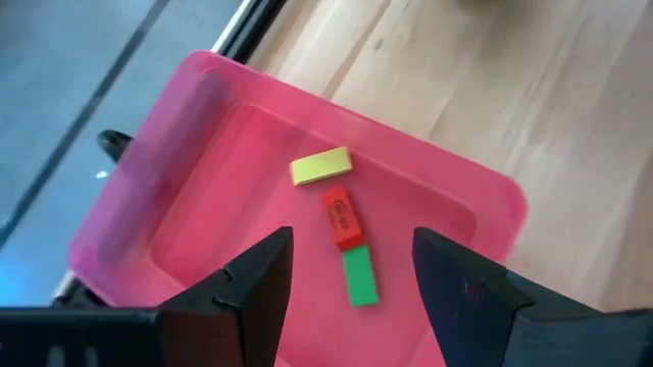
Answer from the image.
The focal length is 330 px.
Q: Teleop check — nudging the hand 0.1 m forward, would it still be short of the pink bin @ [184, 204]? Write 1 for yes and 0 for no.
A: 1
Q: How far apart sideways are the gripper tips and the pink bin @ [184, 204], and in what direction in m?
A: left 0.142 m
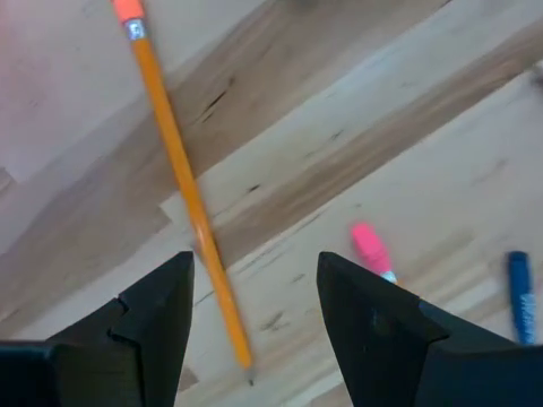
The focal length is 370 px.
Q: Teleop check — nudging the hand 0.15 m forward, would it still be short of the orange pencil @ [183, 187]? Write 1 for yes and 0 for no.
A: 0
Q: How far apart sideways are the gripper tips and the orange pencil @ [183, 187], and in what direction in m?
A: left 0.031 m
